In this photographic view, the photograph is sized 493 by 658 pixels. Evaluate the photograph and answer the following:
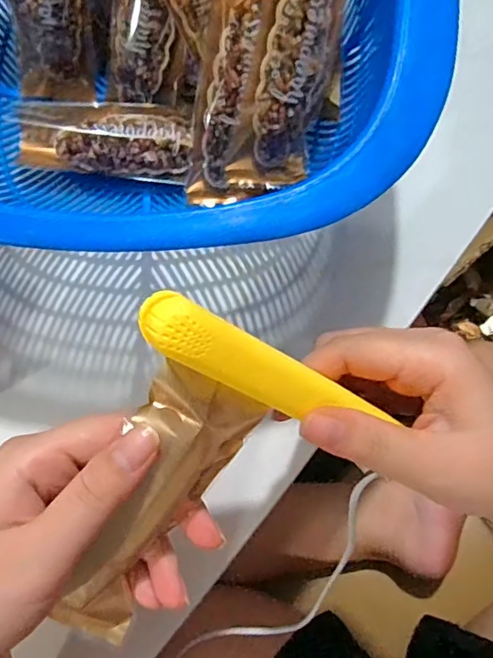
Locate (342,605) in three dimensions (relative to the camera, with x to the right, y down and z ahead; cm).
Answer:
(9.5, 28.1, 53.1)

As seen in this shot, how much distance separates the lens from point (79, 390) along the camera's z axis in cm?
30.5

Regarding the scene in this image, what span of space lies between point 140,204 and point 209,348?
0.580ft

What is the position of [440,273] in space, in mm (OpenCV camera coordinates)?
(117, -32, 334)

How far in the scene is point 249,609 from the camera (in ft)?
1.525

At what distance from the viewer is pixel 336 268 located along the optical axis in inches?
13.14

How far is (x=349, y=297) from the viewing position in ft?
1.080

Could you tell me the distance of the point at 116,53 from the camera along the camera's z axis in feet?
1.038

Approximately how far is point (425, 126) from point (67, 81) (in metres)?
0.220

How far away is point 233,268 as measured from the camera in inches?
13.08

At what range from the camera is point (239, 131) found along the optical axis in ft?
0.958

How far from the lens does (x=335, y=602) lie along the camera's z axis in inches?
20.96

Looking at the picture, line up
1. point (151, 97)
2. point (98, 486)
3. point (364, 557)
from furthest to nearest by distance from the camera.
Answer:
1. point (364, 557)
2. point (151, 97)
3. point (98, 486)

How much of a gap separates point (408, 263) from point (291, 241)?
0.073 meters

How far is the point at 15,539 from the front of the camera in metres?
0.169

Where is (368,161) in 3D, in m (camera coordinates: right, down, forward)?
(0.050, -0.068, 0.229)

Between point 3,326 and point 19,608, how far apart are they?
0.626 feet

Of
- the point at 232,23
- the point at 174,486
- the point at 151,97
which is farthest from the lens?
the point at 151,97

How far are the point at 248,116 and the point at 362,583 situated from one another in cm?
46.9

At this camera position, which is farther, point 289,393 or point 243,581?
point 243,581

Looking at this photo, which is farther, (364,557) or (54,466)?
(364,557)

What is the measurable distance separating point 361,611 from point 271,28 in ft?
1.686

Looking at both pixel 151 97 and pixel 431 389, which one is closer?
pixel 431 389
